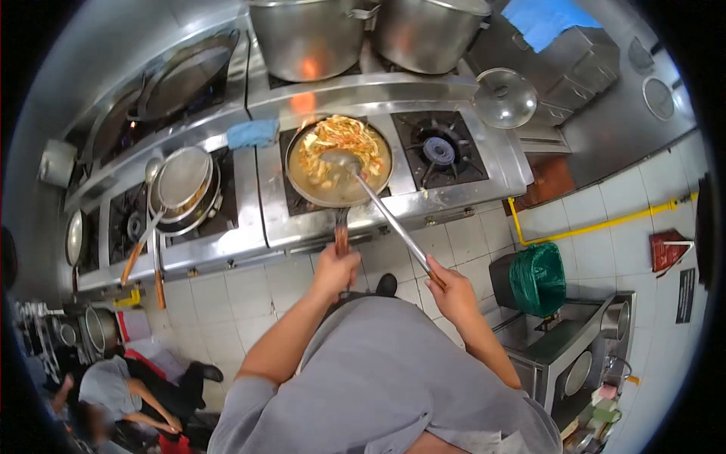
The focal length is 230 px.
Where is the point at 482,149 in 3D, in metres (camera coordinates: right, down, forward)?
(0.480, -0.310, 0.771)

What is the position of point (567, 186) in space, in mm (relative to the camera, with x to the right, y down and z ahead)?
(1301, -273, 990)

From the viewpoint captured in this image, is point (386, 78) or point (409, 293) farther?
point (409, 293)

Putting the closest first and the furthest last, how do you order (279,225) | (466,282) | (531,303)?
(466,282)
(279,225)
(531,303)

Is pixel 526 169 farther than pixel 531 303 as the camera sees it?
No

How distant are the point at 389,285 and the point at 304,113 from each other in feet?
3.55

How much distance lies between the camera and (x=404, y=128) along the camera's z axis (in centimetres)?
74.2

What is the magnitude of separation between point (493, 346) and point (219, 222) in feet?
2.64

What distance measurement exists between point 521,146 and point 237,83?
3.661 feet

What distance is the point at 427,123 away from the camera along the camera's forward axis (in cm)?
76.2

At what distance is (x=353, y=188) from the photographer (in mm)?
666

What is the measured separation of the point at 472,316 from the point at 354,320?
0.23 metres

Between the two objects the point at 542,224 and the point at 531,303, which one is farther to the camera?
the point at 542,224

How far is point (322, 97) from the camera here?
77.4cm

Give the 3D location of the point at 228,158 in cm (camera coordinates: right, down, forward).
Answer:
(-44.0, -24.1, 67.4)

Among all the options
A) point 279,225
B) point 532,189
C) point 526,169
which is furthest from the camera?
point 532,189

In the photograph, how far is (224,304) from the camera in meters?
1.34

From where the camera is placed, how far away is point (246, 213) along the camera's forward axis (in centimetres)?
64.9

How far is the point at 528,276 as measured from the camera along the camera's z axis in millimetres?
1071

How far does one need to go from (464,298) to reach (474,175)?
1.669 feet

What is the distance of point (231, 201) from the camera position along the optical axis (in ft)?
2.14

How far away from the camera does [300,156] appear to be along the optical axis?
0.63 m

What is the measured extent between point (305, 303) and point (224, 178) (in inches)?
21.45
